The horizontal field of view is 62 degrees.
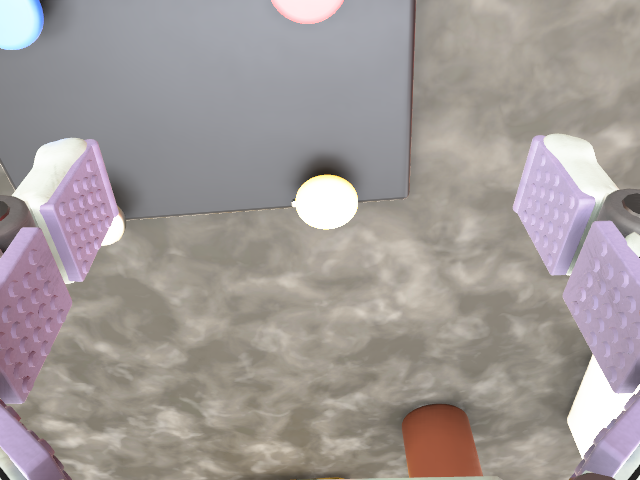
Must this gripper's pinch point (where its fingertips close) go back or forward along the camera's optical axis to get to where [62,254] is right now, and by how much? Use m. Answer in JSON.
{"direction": "back", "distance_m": 0.021}

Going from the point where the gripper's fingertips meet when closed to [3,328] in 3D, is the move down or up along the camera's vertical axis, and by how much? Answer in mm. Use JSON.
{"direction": "down", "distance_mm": 33}

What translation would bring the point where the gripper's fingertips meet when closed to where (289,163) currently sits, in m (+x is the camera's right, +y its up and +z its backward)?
(-0.020, 0.035, -0.227)

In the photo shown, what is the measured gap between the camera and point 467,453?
21.66 inches

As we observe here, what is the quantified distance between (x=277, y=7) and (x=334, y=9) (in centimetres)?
2.9

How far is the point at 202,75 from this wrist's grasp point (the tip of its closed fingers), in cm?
21.5

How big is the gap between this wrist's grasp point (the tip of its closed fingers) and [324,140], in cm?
22.1

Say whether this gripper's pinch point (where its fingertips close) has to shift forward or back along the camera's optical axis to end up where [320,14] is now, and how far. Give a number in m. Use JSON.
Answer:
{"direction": "forward", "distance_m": 0.139}

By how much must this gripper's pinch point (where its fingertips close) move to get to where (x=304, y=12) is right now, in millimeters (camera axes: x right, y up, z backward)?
(-7, 100, -138)

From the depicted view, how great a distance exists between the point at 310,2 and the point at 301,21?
0.011 metres

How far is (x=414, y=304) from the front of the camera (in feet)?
1.607

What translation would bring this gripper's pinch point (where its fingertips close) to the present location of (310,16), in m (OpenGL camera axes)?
(-0.004, 0.099, -0.139)

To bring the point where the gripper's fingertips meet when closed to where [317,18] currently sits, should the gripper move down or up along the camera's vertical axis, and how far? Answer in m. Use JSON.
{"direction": "up", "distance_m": 0.098}

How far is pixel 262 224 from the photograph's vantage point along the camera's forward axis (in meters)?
0.426

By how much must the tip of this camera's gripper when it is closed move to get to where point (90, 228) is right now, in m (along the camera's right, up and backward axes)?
(-0.053, -0.015, 0.012)

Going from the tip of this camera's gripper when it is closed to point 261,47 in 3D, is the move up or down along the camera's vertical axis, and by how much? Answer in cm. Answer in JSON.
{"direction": "up", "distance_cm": 9.5}

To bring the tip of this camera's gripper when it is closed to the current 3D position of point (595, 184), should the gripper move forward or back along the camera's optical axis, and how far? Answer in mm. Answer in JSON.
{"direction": "back", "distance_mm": 25}

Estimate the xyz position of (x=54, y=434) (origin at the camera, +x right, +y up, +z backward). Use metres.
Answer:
(-0.307, -0.225, -0.619)

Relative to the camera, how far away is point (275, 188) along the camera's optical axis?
37.9cm
